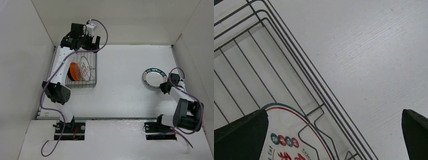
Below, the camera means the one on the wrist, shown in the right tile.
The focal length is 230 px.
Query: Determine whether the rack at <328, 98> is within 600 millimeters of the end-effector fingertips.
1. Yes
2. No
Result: 1
